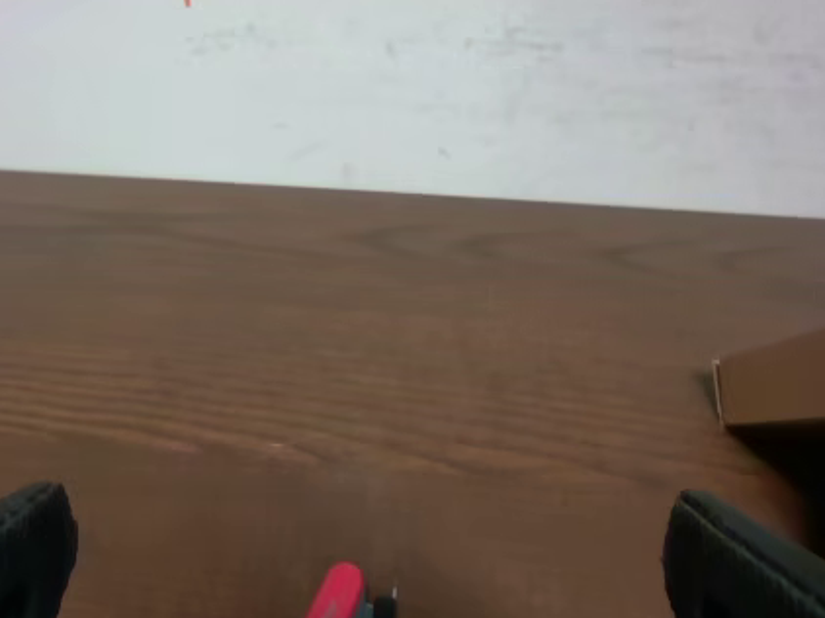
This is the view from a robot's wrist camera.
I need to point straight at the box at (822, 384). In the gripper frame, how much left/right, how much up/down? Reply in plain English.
The sideways and vertical offset from the gripper's axis to the box at (822, 384) is 20 centimetres to the right and 9 centimetres down.
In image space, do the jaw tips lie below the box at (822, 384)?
Yes.
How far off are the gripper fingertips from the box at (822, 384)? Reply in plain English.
The distance separating the box from the fingertips is 28 centimetres.
